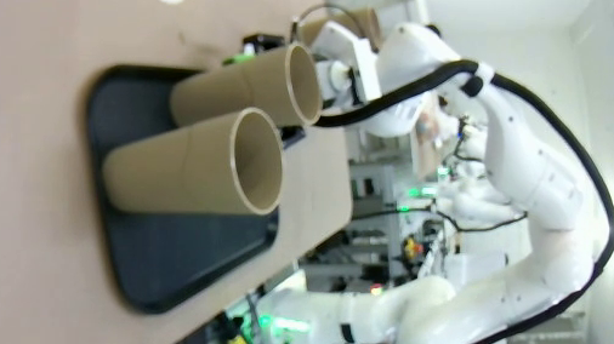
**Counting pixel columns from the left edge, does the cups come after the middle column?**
No.

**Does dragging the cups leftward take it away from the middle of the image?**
Yes.

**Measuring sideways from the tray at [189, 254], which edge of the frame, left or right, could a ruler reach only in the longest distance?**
Right.

